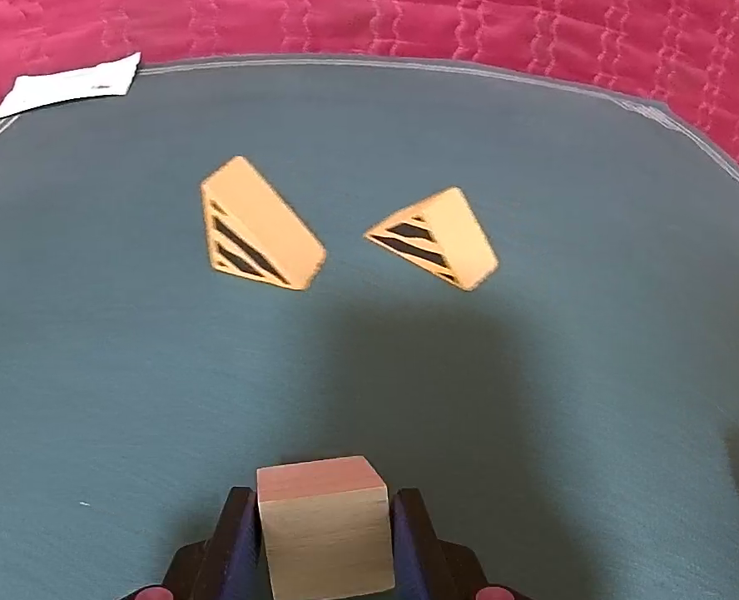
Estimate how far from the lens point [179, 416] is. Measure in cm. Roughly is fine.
16cm

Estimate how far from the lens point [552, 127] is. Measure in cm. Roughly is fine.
41cm

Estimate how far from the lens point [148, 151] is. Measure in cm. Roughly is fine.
31cm

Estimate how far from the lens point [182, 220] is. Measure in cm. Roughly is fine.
25cm

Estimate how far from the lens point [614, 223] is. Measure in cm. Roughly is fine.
29cm

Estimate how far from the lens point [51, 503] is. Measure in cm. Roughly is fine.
13cm

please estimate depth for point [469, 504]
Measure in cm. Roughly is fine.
15cm

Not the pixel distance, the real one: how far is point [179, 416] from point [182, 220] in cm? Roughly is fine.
12cm

